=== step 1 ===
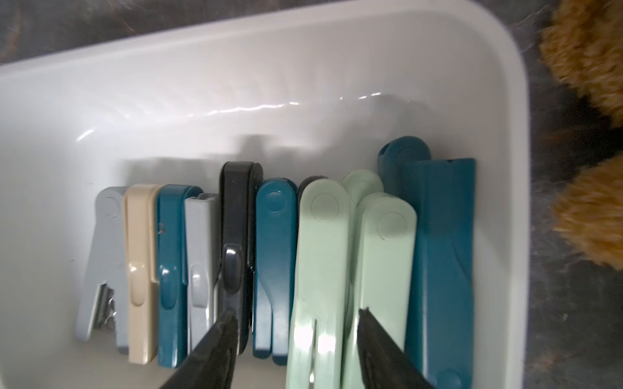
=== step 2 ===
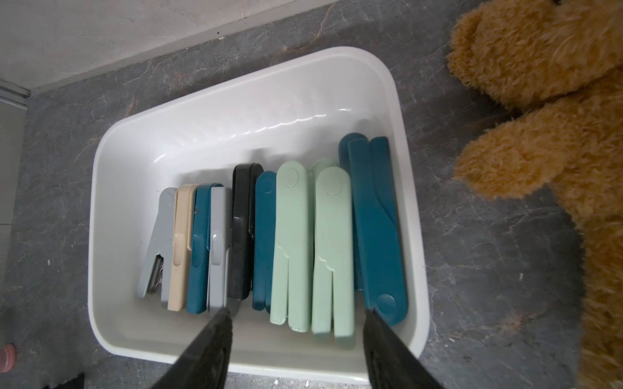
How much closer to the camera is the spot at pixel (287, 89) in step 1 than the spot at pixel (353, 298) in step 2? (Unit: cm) 2.5 cm
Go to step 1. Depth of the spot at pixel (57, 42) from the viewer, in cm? 20.6 cm
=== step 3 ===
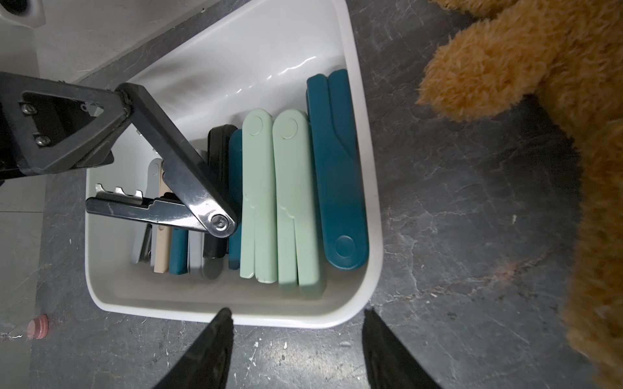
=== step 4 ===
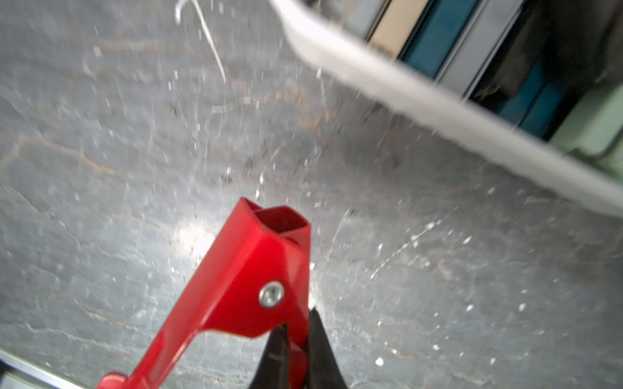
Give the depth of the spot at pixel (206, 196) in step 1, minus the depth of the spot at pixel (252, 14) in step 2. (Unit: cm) -13.4 cm
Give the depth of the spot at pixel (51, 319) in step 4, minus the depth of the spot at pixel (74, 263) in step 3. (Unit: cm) -23.0 cm
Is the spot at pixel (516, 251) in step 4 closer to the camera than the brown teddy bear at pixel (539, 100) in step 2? no
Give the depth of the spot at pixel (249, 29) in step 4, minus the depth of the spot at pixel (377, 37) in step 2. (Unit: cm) -7.6 cm
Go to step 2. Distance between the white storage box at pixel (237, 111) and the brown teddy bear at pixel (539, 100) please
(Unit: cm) 26.1 cm
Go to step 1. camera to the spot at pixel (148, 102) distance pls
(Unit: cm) 16.6 cm
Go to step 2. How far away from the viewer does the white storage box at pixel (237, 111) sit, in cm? 24.1 cm
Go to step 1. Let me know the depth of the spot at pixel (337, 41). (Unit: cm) 11.9 cm
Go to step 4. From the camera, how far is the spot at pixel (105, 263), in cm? 18.9 cm
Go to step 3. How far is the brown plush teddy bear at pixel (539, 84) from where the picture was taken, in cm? 13.2 cm
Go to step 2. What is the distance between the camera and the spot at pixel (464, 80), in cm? 20.9 cm
